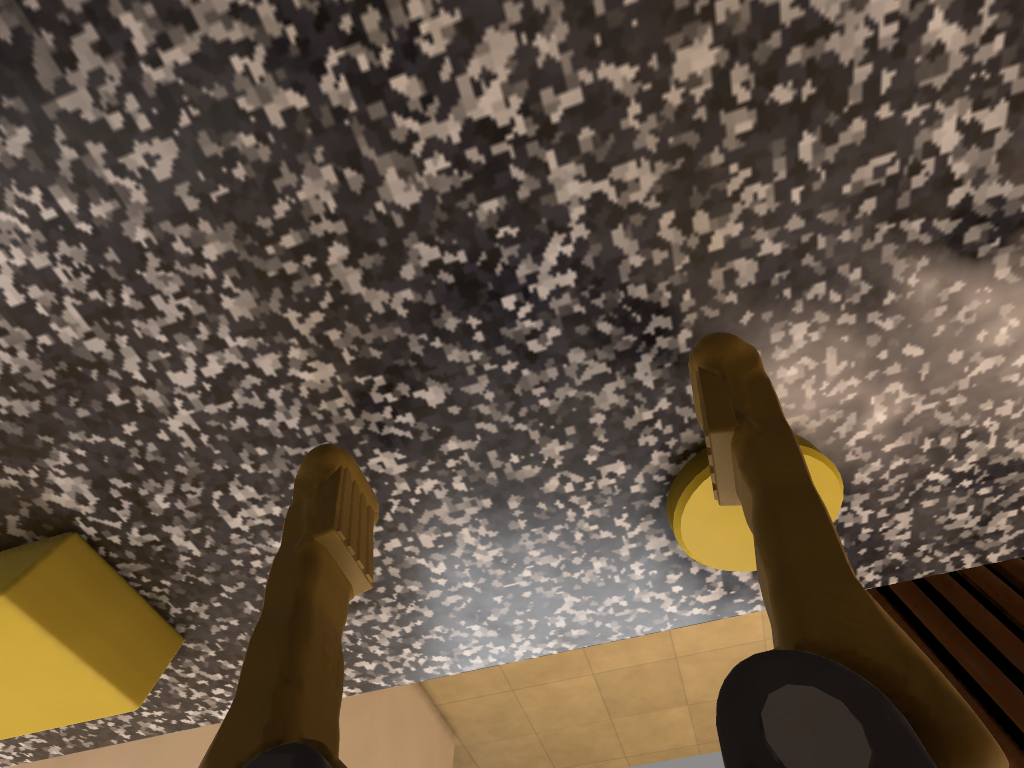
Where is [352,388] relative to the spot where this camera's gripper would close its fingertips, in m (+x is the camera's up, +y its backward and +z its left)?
(0.012, -0.010, 0.055)

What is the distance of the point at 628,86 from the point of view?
0.359 ft

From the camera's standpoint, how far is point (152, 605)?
19.1cm

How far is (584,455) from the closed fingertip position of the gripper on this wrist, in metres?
0.035

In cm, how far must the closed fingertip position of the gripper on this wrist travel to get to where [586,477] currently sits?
4.2

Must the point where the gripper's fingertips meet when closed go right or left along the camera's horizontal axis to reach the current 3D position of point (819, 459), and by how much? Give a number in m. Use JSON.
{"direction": "right", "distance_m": 0.100}

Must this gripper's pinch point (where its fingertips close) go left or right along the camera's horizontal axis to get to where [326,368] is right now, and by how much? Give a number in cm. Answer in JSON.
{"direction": "left", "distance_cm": 6.2}

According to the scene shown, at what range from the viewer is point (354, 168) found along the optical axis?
117mm

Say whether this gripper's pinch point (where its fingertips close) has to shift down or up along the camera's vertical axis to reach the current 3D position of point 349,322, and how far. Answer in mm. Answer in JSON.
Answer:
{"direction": "up", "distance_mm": 33}

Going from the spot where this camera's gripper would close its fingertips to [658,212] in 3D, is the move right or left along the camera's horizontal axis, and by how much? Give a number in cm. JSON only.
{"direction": "right", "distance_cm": 3.8}

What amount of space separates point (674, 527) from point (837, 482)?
5.6 cm

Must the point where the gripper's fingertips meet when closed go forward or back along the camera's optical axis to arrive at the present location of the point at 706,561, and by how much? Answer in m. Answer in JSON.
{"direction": "forward", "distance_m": 0.033}

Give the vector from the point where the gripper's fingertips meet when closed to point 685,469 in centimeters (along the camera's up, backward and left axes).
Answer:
(-1.7, -2.4, -6.0)

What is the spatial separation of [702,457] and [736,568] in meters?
0.051

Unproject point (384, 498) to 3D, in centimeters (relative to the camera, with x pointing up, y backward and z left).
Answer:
(-4.3, -16.6, 4.8)

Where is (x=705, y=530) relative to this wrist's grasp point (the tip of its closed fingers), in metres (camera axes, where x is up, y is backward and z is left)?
(-0.039, -0.026, -0.068)

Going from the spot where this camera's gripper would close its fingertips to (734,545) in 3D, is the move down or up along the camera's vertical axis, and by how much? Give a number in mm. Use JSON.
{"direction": "down", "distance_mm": 46}

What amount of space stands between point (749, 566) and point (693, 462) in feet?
0.168

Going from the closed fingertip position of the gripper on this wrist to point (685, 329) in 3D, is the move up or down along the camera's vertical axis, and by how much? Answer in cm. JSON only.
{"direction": "up", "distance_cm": 3.1}

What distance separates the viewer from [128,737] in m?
0.236
